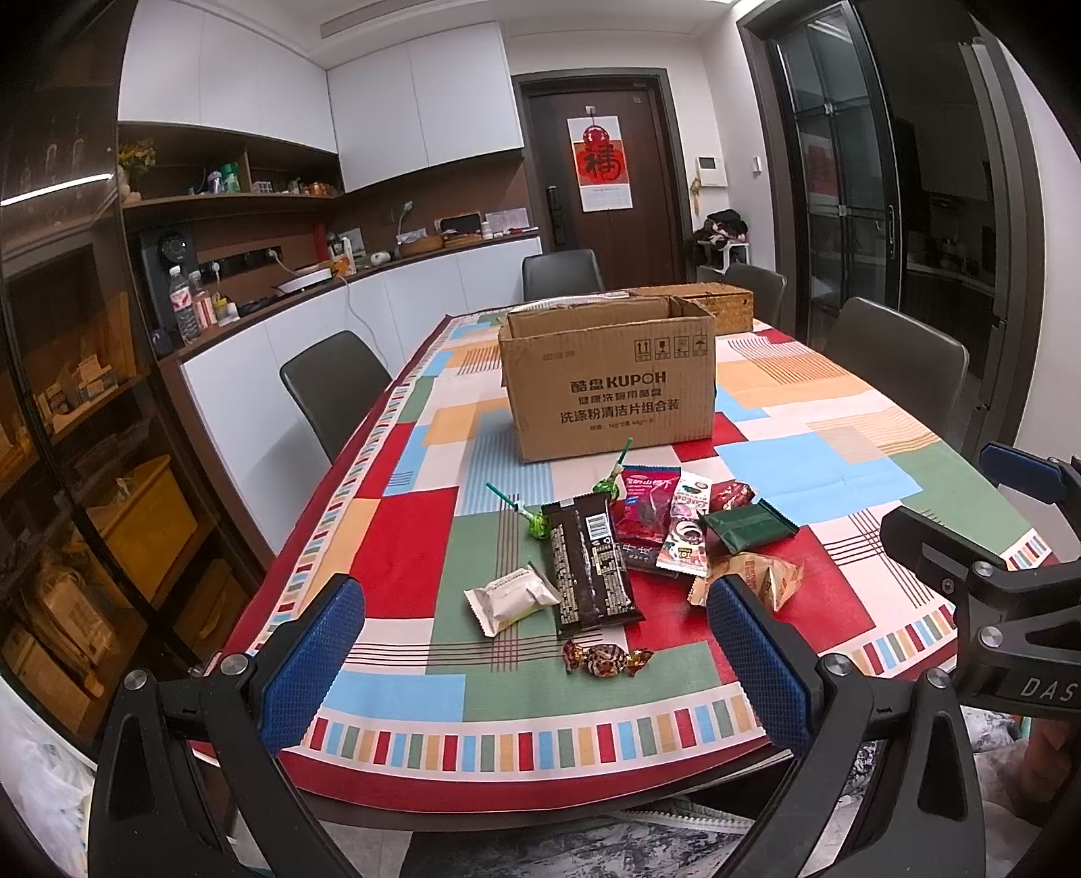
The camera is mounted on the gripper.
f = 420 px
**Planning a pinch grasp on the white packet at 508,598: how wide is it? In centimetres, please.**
3.5 centimetres

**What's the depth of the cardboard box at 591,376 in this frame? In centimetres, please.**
42.4 centimetres

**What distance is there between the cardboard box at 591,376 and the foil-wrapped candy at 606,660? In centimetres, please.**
28.1 centimetres

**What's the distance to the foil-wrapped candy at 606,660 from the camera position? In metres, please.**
0.245 metres

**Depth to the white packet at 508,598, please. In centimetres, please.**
29.1 centimetres

